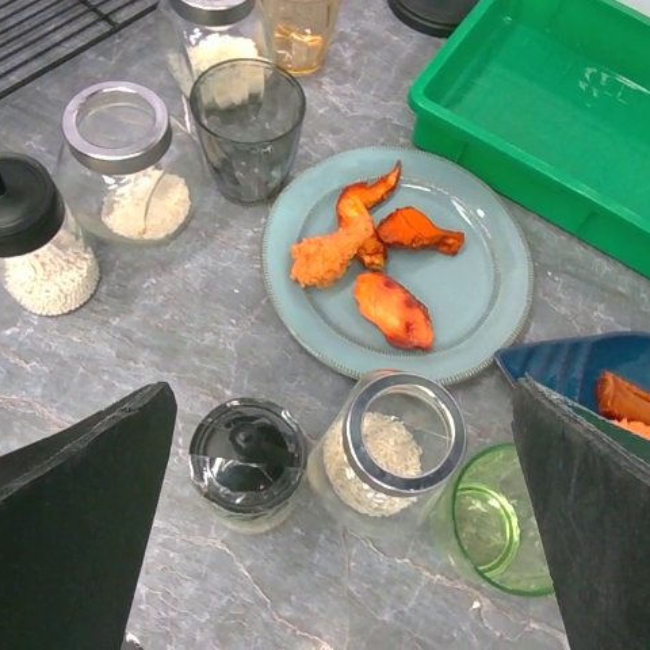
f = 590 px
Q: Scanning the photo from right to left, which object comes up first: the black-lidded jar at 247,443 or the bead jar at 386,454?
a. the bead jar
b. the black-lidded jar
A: a.
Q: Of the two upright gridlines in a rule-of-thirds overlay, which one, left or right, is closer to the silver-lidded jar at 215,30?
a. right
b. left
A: b.
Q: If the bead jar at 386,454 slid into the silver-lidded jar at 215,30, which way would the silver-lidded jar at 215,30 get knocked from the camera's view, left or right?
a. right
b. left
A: b.
